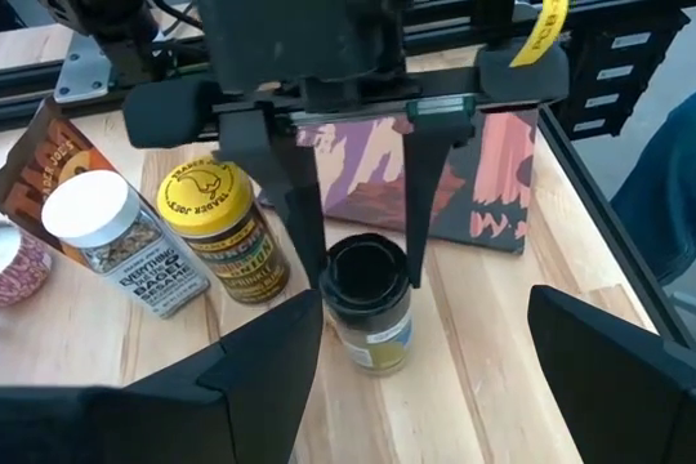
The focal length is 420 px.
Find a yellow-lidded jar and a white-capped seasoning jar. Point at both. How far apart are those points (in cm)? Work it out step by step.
Yellow-lidded jar: pixel (205, 200), depth: about 22.1 cm
White-capped seasoning jar: pixel (97, 217), depth: about 21.8 cm
Offset in the image plane: about 5.7 cm
Depth offset = 22.1 - 21.8 = 0.3 cm
Straight-line distance = sqrt(offset in the image plane^2 + depth offset^2) = sqrt(5.7^2 + 0.3^2) = 5.7 cm
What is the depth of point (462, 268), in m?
0.313
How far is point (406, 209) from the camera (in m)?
0.186
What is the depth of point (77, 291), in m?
0.314
